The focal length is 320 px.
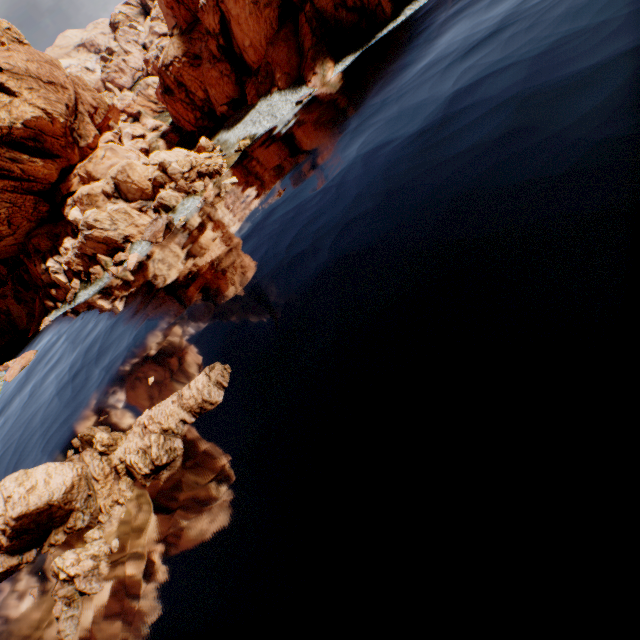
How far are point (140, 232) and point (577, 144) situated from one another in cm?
4618

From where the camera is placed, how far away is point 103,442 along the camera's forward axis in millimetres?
14273

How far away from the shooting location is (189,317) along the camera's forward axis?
1977cm

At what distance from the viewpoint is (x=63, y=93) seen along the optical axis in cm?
4559

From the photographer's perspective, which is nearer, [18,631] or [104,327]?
[18,631]

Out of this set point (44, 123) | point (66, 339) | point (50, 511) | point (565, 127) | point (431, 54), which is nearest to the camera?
point (565, 127)

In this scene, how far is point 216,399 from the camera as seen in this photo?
12.9 m

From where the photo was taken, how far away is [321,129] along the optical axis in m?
28.4

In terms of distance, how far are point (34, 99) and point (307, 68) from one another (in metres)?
34.8

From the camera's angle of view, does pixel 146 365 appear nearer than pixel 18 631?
No

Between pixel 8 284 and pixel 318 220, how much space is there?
82.3 meters

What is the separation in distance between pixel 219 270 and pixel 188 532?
1573 cm

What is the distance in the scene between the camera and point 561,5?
16.8 meters

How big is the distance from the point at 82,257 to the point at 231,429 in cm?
4633

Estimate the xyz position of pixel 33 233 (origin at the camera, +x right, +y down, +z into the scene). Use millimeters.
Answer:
(-43870, -13245, 49000)

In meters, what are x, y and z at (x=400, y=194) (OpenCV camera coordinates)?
(3.66, -5.71, 14.55)

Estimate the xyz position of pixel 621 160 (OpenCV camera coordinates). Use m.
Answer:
(8.55, -4.52, 9.08)

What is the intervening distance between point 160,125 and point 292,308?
84.2 m

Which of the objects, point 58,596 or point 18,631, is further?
point 18,631

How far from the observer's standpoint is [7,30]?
54.1 metres

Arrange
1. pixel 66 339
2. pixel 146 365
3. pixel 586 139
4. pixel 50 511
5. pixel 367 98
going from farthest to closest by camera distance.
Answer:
pixel 66 339 → pixel 367 98 → pixel 146 365 → pixel 50 511 → pixel 586 139

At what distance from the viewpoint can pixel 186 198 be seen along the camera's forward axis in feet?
137

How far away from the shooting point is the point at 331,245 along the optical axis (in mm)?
15297
